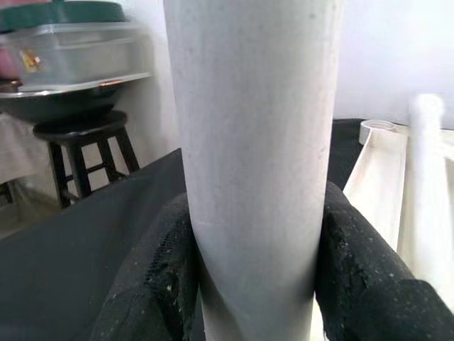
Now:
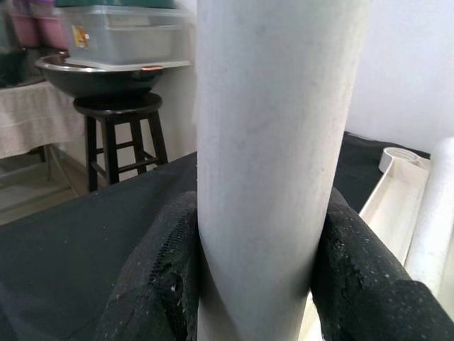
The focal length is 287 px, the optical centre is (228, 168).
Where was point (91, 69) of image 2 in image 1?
[47, 92]
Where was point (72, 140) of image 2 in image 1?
[38, 171]
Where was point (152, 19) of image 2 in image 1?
[104, 34]
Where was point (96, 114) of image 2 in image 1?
[59, 139]
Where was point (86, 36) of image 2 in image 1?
[37, 59]
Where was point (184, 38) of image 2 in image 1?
[141, 50]
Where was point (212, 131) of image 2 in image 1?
moved
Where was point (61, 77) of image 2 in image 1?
[16, 105]
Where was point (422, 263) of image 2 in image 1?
[421, 217]
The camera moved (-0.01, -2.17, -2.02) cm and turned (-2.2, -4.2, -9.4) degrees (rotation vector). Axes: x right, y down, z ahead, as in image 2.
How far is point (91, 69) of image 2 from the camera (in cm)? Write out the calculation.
Same point in image 1: (47, 92)
Lens distortion: small
With the camera's turn undone = (47, 92) rotated by (2.2, 4.2, 9.4) degrees = (88, 57)
Parallax in y = 57 - 69 = -12 px
Pixels from centre = 57 - 168 = -111 px
Depth = (focal length × move down - pixels from centre × move ahead) / parallax = (287 × (-2.17) - (-111) × (-2.02)) / (-12) = (-622.79 - 224.22) / (-12) = -847.01 / (-12) = 70.6 cm
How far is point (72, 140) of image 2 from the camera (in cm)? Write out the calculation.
Same point in image 1: (38, 171)
Lens distortion: small
With the camera's turn undone = (38, 171) rotated by (2.2, 4.2, 9.4) degrees = (69, 132)
Parallax in y = 132 - 140 = -8 px, too small to triangulate
Depth ≈ 97.9 cm
